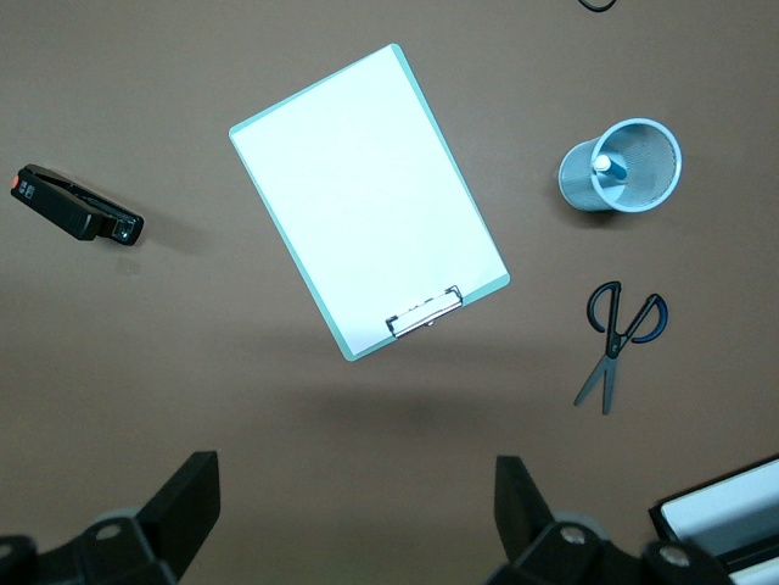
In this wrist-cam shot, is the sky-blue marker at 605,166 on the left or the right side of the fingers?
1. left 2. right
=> 2
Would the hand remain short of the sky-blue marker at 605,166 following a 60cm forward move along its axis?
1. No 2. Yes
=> 1
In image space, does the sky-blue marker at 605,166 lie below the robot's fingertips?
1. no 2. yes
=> 1
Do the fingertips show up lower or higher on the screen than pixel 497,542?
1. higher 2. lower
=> 1
